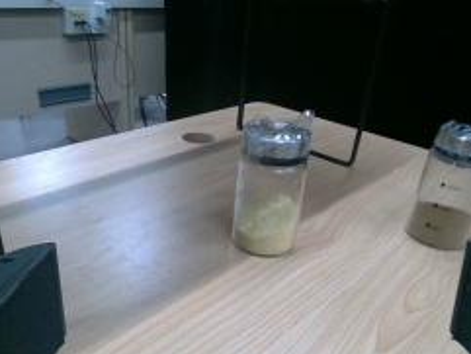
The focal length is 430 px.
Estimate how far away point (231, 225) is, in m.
0.467
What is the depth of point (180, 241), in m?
0.435
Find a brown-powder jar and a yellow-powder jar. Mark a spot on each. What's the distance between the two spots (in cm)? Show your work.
Brown-powder jar: pixel (456, 184), depth ≈ 42.4 cm
Yellow-powder jar: pixel (270, 186), depth ≈ 38.4 cm
Offset in the image plane ≈ 19.2 cm
Depth offset = 42.4 − 38.4 = 4.0 cm
Total distance = √(offset in the image plane² + depth offset²) = √(19.2² + 4.0²) = 19.6 cm
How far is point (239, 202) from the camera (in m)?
0.409
